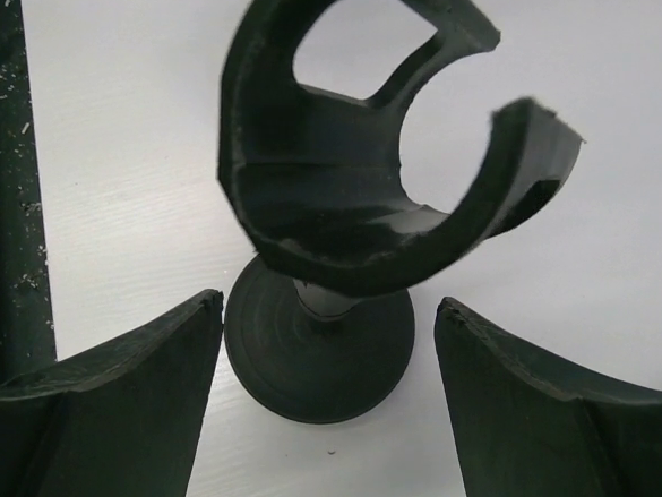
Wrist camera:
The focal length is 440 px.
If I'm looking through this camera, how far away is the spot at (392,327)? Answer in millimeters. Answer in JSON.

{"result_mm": 262}

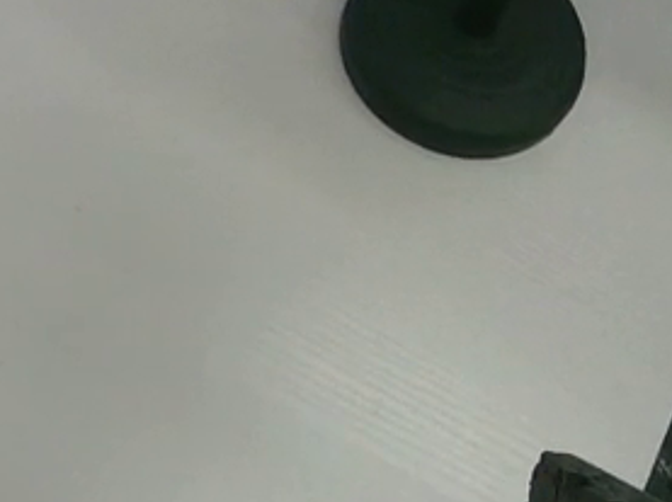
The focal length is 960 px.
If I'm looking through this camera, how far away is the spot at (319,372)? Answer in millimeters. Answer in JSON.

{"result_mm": 378}

